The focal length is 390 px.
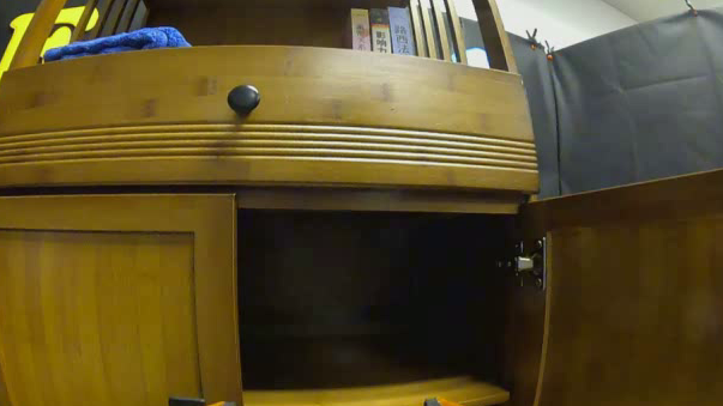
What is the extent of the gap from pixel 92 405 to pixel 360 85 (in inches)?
16.91

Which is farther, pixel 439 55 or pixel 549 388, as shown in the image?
pixel 439 55

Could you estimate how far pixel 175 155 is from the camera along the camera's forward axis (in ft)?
0.96

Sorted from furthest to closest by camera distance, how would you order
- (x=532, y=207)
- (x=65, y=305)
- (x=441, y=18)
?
1. (x=441, y=18)
2. (x=532, y=207)
3. (x=65, y=305)

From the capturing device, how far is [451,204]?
35.1 centimetres

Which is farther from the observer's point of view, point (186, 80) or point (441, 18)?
point (441, 18)

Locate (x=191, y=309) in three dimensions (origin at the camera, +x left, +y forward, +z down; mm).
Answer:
(141, 284, 100)

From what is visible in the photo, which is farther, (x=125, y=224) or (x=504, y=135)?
(x=504, y=135)

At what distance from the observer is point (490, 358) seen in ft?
1.29

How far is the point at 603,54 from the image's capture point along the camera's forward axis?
1005 millimetres

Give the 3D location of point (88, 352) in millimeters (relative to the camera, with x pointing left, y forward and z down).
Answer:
(242, 253, 149)

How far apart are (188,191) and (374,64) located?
219 millimetres

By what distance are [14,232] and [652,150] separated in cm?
127.5

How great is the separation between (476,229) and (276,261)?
14.00 inches

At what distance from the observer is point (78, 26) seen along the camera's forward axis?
409mm

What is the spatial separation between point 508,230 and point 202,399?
0.35 meters

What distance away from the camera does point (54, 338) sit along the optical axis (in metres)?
0.25

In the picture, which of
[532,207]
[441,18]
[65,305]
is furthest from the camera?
[441,18]

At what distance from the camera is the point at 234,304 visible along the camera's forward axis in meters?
0.29

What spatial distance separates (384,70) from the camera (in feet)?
1.16

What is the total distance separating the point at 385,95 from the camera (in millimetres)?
346

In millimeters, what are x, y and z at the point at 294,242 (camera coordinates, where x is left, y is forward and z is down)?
(117, 660, 78)

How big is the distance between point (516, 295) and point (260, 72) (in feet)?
1.16
